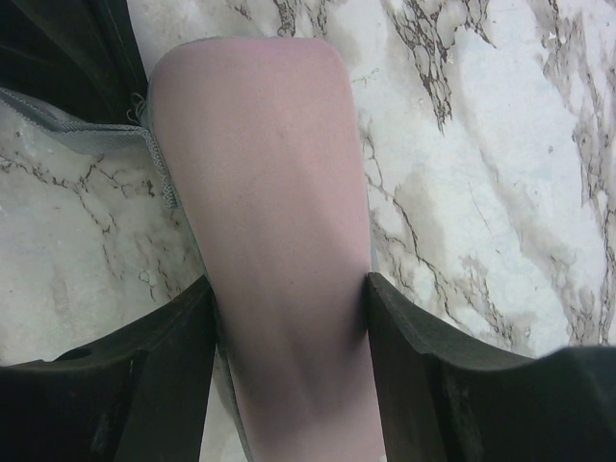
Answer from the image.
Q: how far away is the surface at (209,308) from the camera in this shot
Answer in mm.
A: The depth is 120 mm.
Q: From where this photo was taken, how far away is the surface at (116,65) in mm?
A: Depth: 116 mm.
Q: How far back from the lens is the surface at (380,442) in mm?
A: Close to 147 mm.
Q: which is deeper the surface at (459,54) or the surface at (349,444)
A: The surface at (459,54) is the farther one.
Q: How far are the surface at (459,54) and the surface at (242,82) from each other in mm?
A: My estimate is 142 mm.
